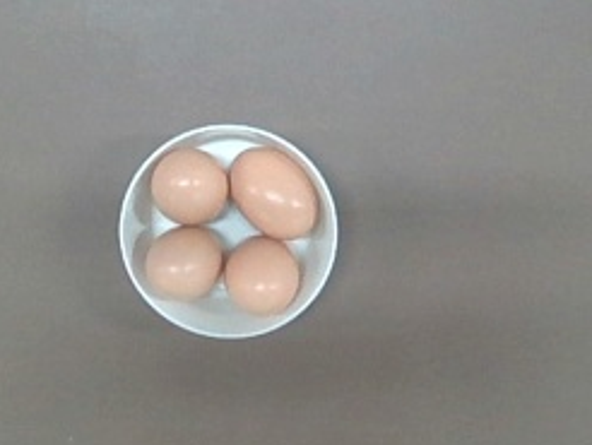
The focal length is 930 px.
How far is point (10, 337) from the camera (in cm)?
57.2
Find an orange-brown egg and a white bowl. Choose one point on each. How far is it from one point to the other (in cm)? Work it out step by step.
Orange-brown egg: at (186, 256), depth ≈ 50.9 cm
White bowl: at (208, 316), depth ≈ 52.6 cm
Difference in the image plane ≈ 3.7 cm
Depth difference = 52.6 - 50.9 = 1.7 cm
Total distance = sqrt(difference in the image plane^2 + depth difference^2) = sqrt(3.7^2 + 1.7^2) = 4.1 cm
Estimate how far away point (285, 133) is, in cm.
54.6
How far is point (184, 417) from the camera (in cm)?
57.7
